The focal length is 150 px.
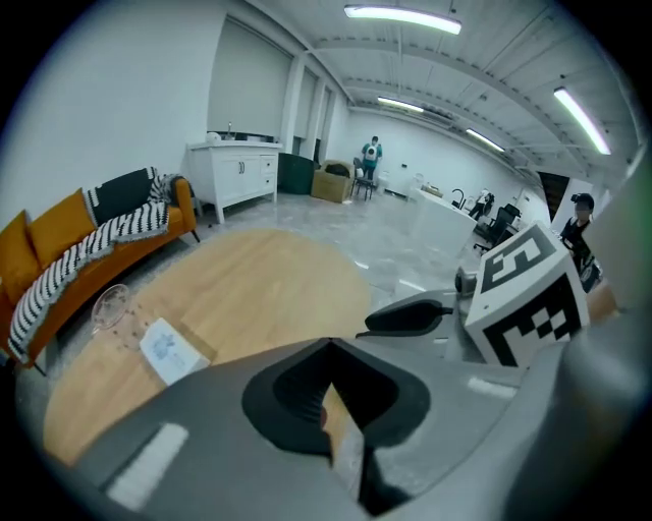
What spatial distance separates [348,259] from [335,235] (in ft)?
3.669

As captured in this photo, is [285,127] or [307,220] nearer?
[307,220]

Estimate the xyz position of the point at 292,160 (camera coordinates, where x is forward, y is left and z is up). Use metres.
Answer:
(2.087, 0.519, 1.574)

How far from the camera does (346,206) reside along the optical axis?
2475mm

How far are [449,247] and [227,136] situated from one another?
3.114m

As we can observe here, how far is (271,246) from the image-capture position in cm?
45.2

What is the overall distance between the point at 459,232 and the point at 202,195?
2.984 meters

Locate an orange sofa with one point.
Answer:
(61, 245)

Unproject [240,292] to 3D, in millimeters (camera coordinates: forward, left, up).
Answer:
(303, 184, -65)

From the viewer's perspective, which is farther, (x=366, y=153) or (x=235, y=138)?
(x=366, y=153)

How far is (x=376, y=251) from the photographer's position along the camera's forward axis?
4.715 feet

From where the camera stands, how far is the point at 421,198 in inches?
71.99

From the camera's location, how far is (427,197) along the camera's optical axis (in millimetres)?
1581

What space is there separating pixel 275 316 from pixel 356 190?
3.983 m

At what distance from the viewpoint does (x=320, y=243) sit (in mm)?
514

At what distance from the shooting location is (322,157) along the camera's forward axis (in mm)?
3822

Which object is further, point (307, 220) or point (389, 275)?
point (307, 220)

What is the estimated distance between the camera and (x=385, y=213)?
8.561 ft
